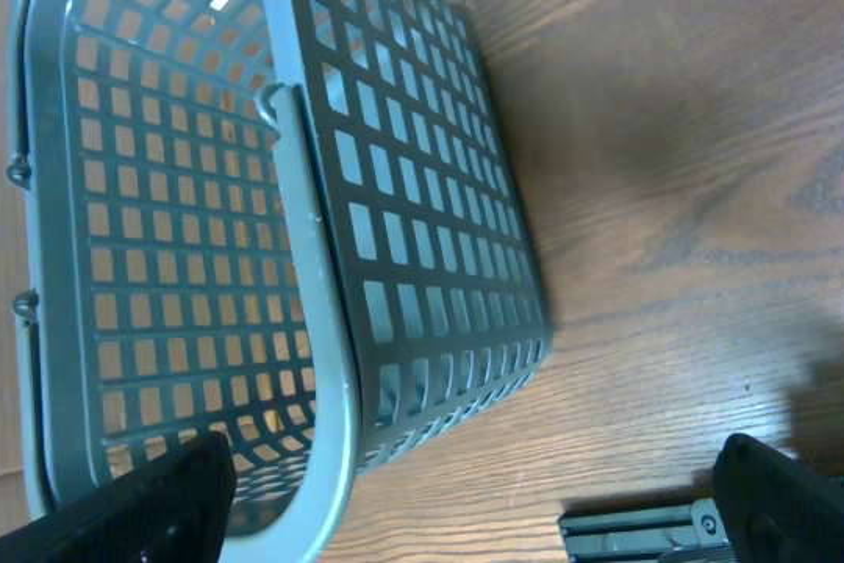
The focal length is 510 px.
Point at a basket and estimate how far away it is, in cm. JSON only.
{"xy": [286, 302], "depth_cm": 42.5}
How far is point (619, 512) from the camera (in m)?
0.381
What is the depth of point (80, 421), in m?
0.265
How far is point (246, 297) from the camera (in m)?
0.389
